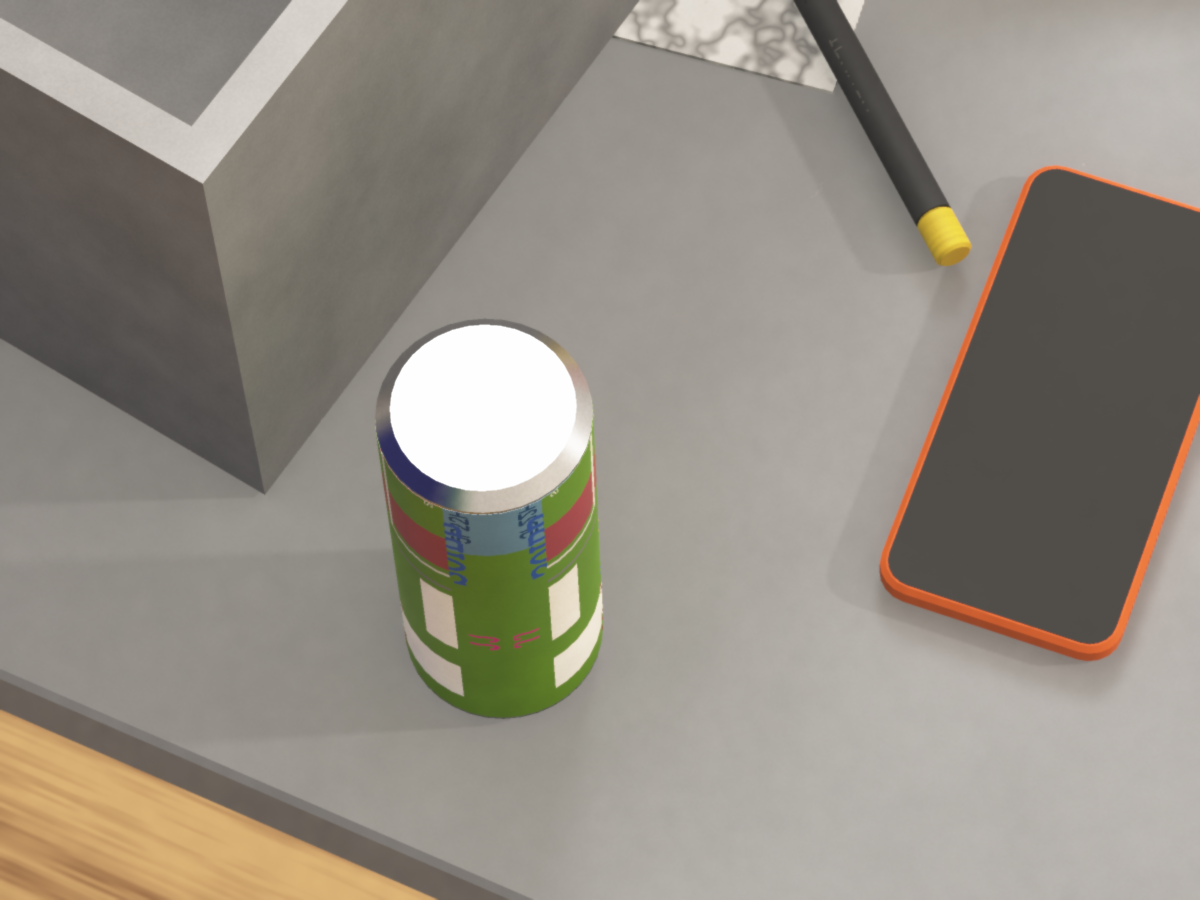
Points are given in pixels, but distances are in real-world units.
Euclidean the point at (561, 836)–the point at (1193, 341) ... 0.22 metres
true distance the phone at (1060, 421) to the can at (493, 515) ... 0.21 metres
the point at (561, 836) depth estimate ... 1.17 metres
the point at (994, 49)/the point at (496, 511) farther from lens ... the point at (994, 49)
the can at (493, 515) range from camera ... 1.07 metres
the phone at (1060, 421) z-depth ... 1.21 metres
